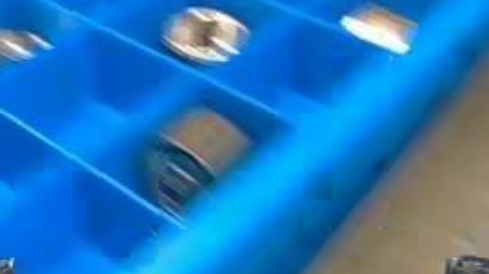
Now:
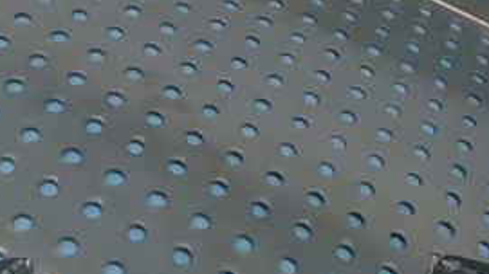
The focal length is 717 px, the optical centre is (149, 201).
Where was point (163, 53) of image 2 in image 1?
out of view
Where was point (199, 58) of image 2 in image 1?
out of view
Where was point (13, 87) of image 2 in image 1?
out of view
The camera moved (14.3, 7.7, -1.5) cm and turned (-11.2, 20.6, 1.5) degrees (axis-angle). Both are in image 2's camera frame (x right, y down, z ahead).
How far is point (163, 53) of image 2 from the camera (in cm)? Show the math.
In image 1: out of view, so can't triangulate
Estimated depth ~ 29.0 cm
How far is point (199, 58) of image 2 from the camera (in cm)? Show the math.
In image 1: out of view, so can't triangulate
Estimated depth ~ 29.3 cm
